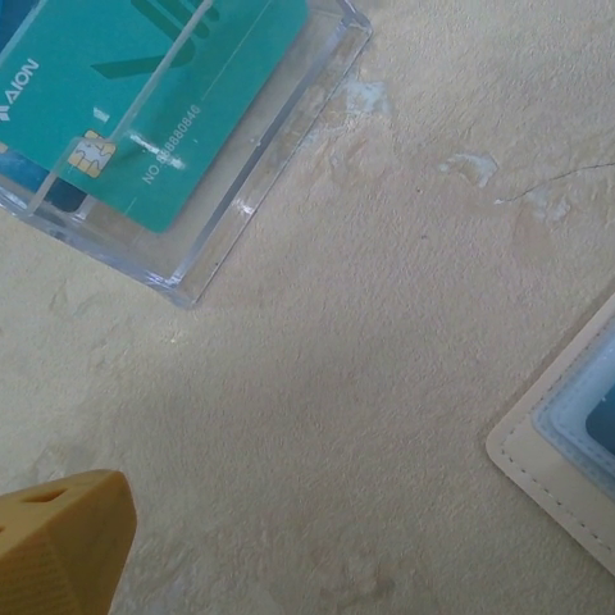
**As seen in this image, should the gripper go down or up to get clear of the teal card at (67, 77)?**
down

**Centring the teal card at (67, 77) horizontally in the frame: does it need to travel right or left?**
right

